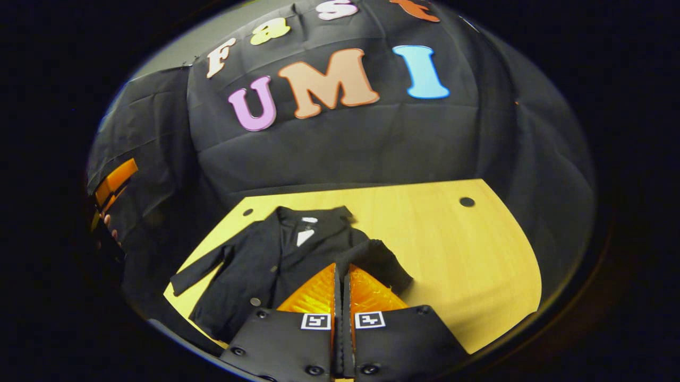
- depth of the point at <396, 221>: 458 mm.
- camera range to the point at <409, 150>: 593 mm.
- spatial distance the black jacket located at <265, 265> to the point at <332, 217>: 237 mm.
